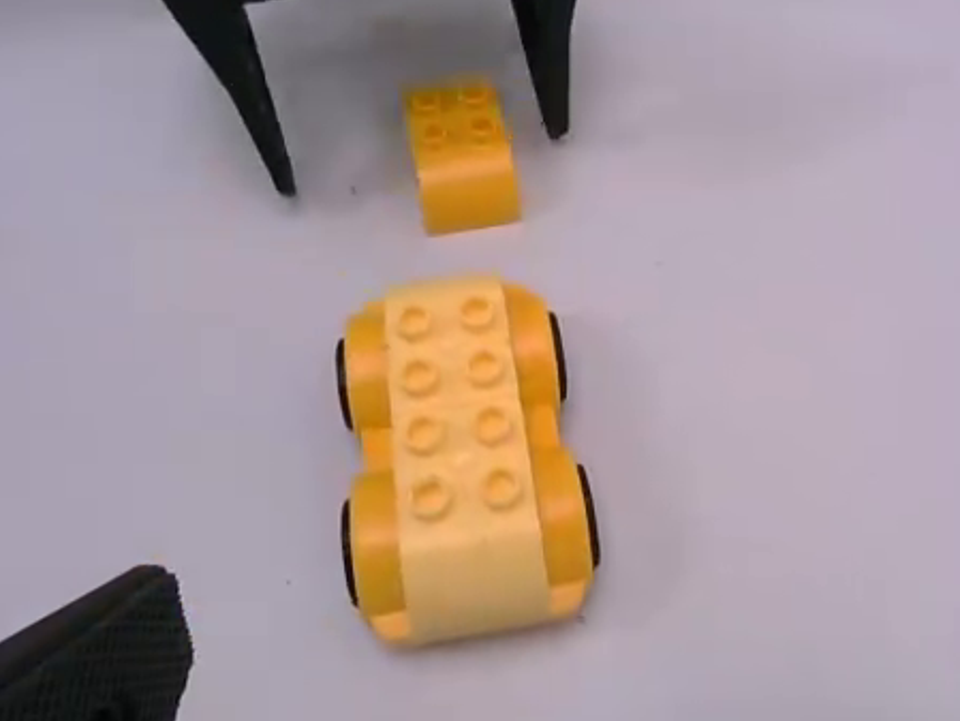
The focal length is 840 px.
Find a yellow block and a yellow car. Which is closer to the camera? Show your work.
Yellow block: pixel (460, 142), depth ~ 27.6 cm
Yellow car: pixel (465, 518), depth ~ 18.8 cm
Depths: 18.8 < 27.6
Closer to the camera: yellow car
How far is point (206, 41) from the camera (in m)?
0.246
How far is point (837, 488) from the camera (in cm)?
23.8
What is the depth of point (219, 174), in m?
0.294
